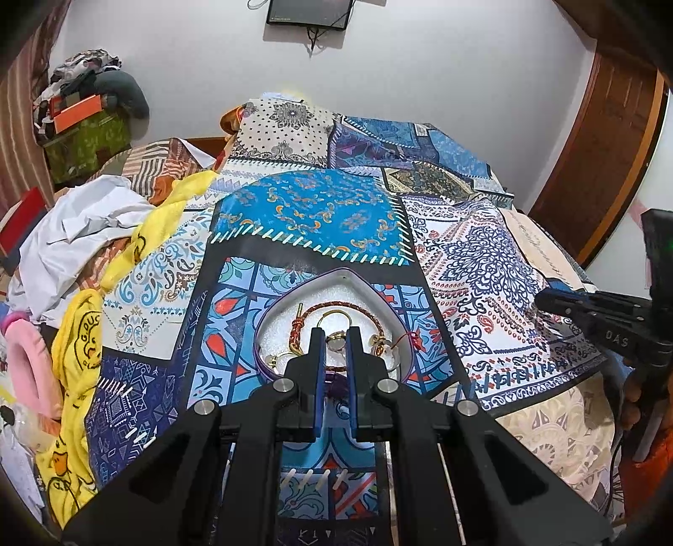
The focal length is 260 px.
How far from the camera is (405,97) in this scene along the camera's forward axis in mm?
1222

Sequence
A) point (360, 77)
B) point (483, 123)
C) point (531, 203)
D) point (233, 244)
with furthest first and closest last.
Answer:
point (531, 203), point (483, 123), point (360, 77), point (233, 244)

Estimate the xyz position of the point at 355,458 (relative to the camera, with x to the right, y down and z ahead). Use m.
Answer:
(0.011, 0.111, 0.124)

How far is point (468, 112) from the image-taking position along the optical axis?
1.282 metres

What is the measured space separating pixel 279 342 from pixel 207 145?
892 millimetres

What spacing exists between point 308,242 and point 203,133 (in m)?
1.466

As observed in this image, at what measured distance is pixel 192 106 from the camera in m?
1.084

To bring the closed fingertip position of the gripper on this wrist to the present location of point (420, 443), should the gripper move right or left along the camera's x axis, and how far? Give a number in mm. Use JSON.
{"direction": "right", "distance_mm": 22}

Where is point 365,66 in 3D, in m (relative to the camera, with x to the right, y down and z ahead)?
(0.153, -1.107, 1.070)

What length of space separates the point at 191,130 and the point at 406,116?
50.78 inches

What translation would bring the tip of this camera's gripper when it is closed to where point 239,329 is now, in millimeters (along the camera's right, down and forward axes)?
(-74, 10, 52)

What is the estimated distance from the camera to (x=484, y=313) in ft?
0.610

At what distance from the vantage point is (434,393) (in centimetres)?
15.4

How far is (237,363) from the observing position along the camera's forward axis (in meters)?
0.166

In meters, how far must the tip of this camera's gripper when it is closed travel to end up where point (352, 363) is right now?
0.039

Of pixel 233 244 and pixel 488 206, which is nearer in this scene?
pixel 233 244

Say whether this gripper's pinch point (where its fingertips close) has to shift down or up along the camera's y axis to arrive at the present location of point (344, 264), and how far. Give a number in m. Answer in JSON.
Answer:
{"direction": "up", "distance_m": 0.041}

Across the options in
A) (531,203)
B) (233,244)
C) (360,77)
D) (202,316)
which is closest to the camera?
(202,316)

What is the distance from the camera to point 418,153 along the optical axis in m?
0.684

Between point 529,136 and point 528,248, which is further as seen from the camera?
point 529,136

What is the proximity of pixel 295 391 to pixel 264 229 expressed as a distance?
0.192 meters

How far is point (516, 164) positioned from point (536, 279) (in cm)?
198.5

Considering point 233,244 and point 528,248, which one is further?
point 528,248

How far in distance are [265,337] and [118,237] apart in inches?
19.68

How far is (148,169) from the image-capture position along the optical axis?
66.7cm

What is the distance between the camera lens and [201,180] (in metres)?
0.440

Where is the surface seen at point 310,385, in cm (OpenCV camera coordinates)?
(-0.9, 3.9, 8.1)
